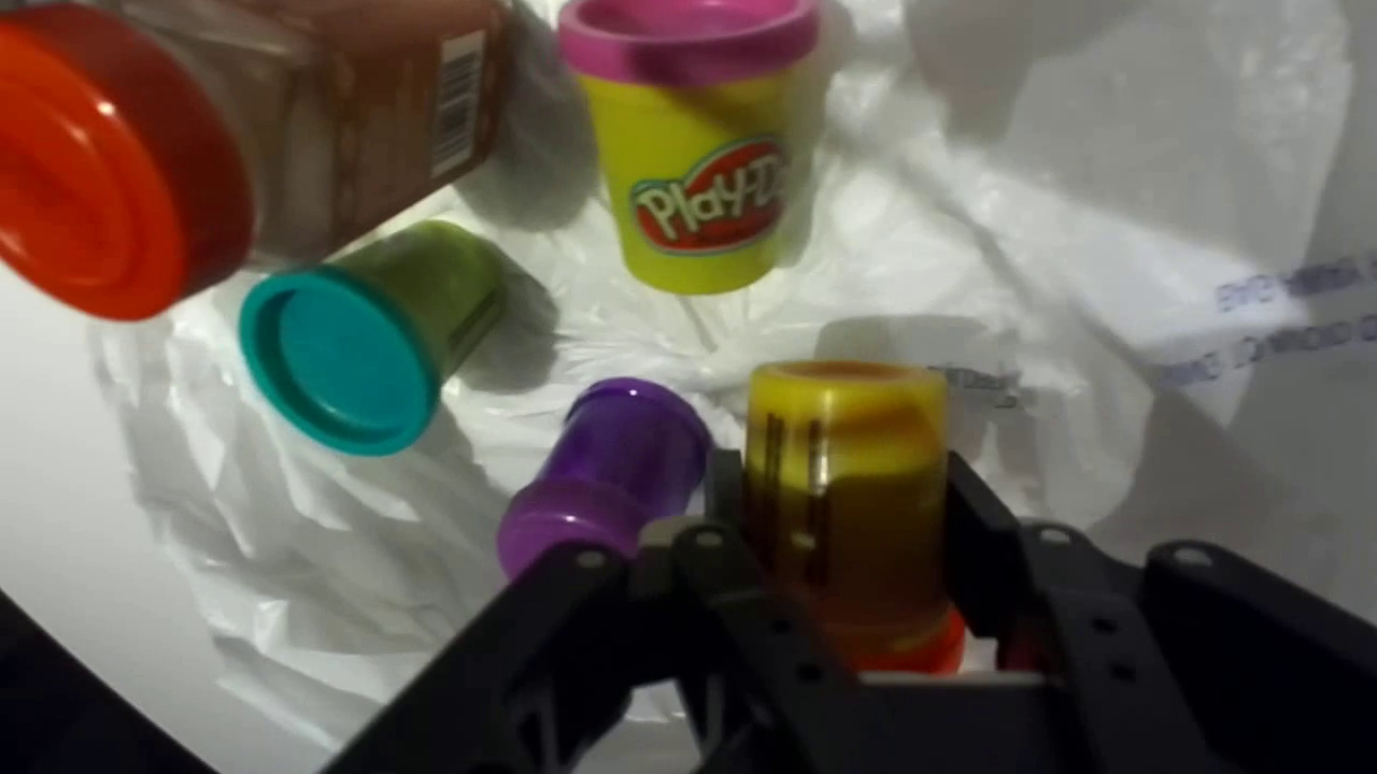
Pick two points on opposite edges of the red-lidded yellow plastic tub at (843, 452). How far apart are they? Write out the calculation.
Actual span ≈ 3.4 cm
Edges: (751, 524), (942, 512)
Span in pixels = √((942 - 751)² + (524 - 512)²) = 191 px
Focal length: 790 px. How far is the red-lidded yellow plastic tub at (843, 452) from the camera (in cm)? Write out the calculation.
Distance from the camera = focal length × actual span / span in pixels = 790 × 3.4 / 191 = 14.1 cm
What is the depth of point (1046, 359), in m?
0.179
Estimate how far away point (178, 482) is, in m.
0.216
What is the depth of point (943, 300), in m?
0.189
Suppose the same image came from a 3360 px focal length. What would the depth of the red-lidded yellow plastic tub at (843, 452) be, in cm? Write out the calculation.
Distance from the camera = focal length × actual span / span in pixels = 3360 × 3.4 / 191 = 59.8 cm
